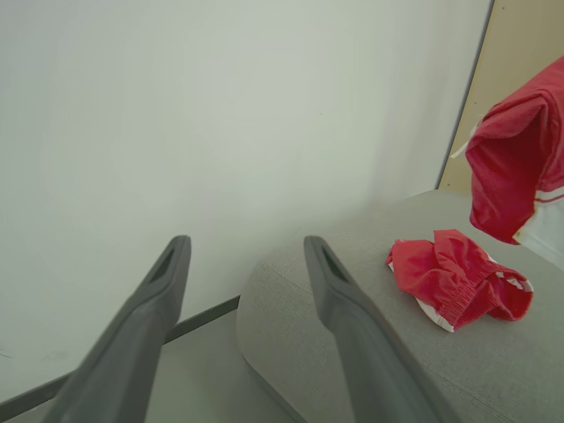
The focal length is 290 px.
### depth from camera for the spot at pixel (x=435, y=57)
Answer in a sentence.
It's 135.5 cm away.

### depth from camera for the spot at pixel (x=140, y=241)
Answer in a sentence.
It's 63.3 cm away.

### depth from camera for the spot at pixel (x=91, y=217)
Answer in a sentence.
It's 54.0 cm away.

